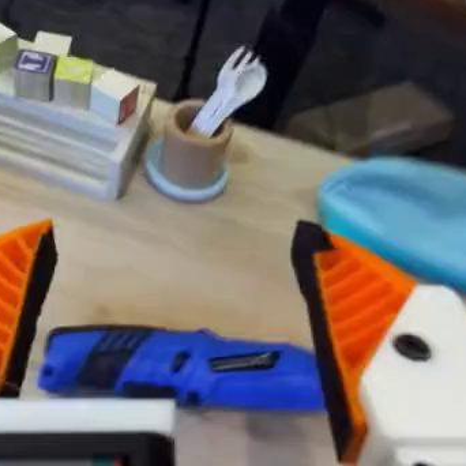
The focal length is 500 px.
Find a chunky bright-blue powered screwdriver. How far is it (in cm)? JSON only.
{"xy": [205, 369], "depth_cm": 31.9}
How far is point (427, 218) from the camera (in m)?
0.423
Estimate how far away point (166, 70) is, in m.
2.023
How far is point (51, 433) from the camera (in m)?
0.097
